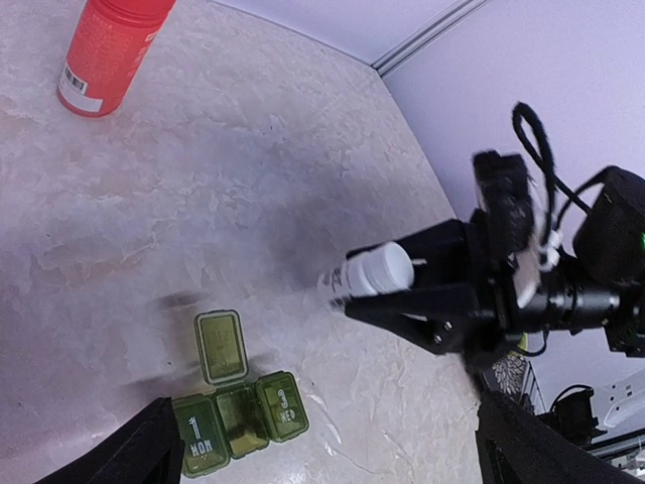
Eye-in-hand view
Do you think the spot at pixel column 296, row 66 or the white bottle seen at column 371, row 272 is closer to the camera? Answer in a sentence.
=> Comparing the spot at pixel column 296, row 66 with the white bottle seen at column 371, row 272, the nearer to the camera is the white bottle seen at column 371, row 272.
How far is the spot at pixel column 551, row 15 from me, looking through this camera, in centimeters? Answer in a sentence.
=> The camera is separated from the spot at pixel column 551, row 15 by 51.2 cm.
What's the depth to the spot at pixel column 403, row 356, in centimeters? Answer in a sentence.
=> The spot at pixel column 403, row 356 lies at roughly 34.3 cm from the camera.
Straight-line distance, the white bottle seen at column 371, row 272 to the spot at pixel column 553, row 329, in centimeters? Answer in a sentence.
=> The distance separating the white bottle seen at column 371, row 272 and the spot at pixel column 553, row 329 is roughly 14.3 cm.
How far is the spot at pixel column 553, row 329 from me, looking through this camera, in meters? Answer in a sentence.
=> Relative to the camera, the spot at pixel column 553, row 329 sits at a depth of 0.213 m.
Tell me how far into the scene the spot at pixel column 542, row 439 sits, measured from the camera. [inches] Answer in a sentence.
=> From where the picture was taken, the spot at pixel column 542, row 439 is about 2.4 in away.
